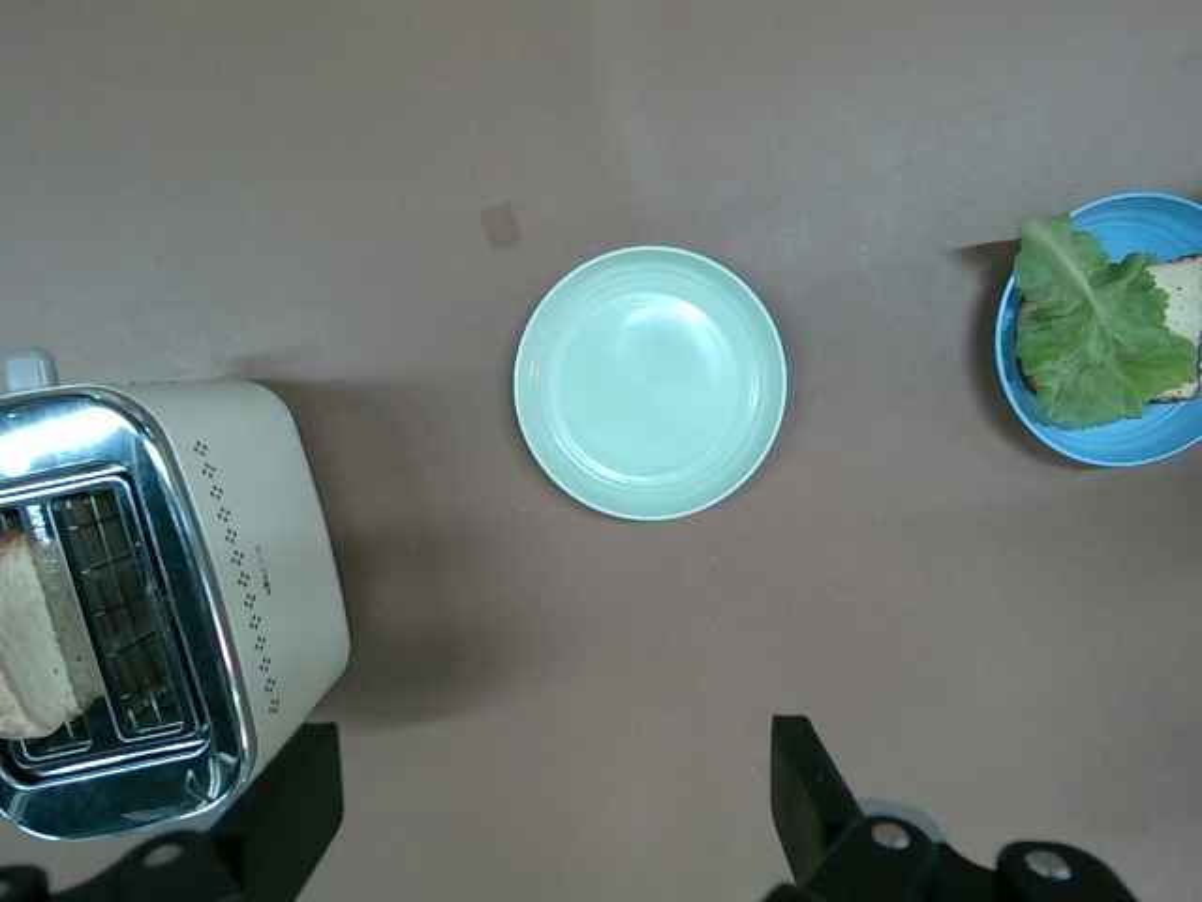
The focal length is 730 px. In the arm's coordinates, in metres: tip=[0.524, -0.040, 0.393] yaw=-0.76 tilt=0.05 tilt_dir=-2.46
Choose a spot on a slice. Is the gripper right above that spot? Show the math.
Slice: at (51, 681)
Where the gripper would land: (597, 469)
Error right in the picture ≈ -0.284 m
Error up in the picture ≈ -0.078 m
Picture right, in the arm's axes = (cos(yaw), sin(yaw)) = (cos(-0.76), sin(-0.76)) = (0.725, -0.689)
Picture up, in the arm's axes = (-sin(yaw), cos(yaw)) = (0.689, 0.725)
Move = error right * picture right + error up * picture up = -0.284 * (0.725, -0.689) + (-0.078) * (0.689, 0.725) = (-0.260, 0.139) m
Goal = tip + move = (0.524, -0.040) + (-0.260, 0.139) = (0.264, 0.099) m
Length of the move = sqrt((-0.260)^2 + 0.139^2) = 0.295 m
Lined up (within 0.02 m)? 0.295 >= 0.02, so no
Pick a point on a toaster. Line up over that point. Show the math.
Toaster: at (169, 489)
Where the gripper would land: (597, 469)
Error right in the picture ≈ -0.222 m
Error up in the picture ≈ 0.020 m (measured in the arm's xy plane; from this camera angle, the point appears below the landing spot)
Picture right, in the arm's axes = (cos(yaw), sin(yaw)) = (cos(-0.76), sin(-0.76)) = (0.725, -0.689)
Picture up, in the arm's axes = (-sin(yaw), cos(yaw)) = (0.689, 0.725)
Move = error right * picture right + error up * picture up = -0.222 * (0.725, -0.689) + 0.020 * (0.689, 0.725) = (-0.147, 0.167) m
Goal = tip + move = (0.524, -0.040) + (-0.147, 0.167) = (0.377, 0.127) m
Length of the move = sqrt((-0.147)^2 + 0.167^2) = 0.222 m
Lined up before the move (within 0.02 m)? 0.222 >= 0.02, so no
